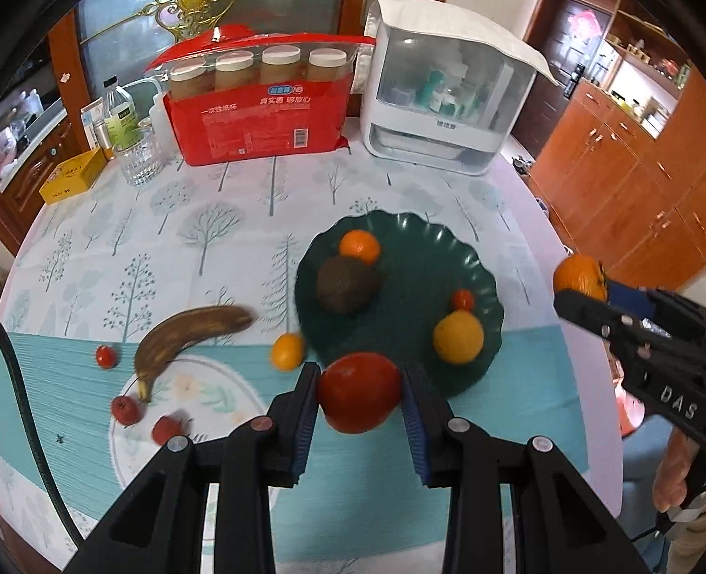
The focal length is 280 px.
**Question:** Which one is closer up, the dark green scalloped plate seen at (468, 263) or the red tomato seen at (360, 392)? Use a full sentence.
**Answer:** Looking at the dark green scalloped plate seen at (468, 263) and the red tomato seen at (360, 392), the camera sits closer to the red tomato.

**Question:** Out of the desk seen at (126, 245) and the spot at (331, 347), which is closer in? Use a full sentence.
**Answer:** For the desk seen at (126, 245) versus the spot at (331, 347), closer to the camera is the spot at (331, 347).

**Question:** Say the depth of the spot at (527, 427). Use a full sentence.
**Answer:** The spot at (527, 427) lies at roughly 0.259 m from the camera.

**Question:** which is deeper the spot at (235, 252) or the spot at (541, 491)
Use a full sentence.
**Answer:** Of the spot at (235, 252) and the spot at (541, 491), the more remote from the camera is the spot at (235, 252).

**Question:** please estimate depth for the spot at (401, 527)
Use a full sentence.
**Answer:** From the viewpoint of this photo, the spot at (401, 527) is 0.197 m away.

**Question:** Depth estimate for the spot at (436, 335), please. Use a full sentence.
**Answer:** Looking through the camera, the spot at (436, 335) is about 0.273 m away.

